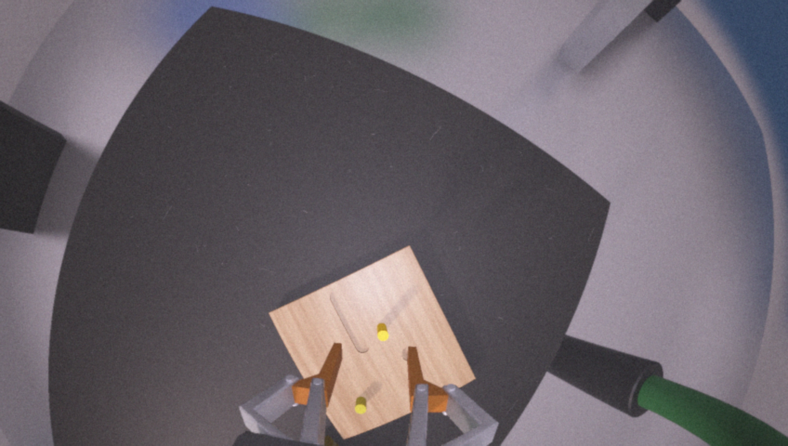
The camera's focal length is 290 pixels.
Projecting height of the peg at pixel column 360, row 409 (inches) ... 0.7 inches
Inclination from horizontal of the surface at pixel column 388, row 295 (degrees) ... 0 degrees
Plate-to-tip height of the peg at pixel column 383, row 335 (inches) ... 1.2 inches
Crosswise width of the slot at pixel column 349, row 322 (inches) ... 0.5 inches
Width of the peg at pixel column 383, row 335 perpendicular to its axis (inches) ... 0.3 inches
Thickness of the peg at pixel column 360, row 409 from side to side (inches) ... 0.4 inches
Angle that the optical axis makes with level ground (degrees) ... 81 degrees
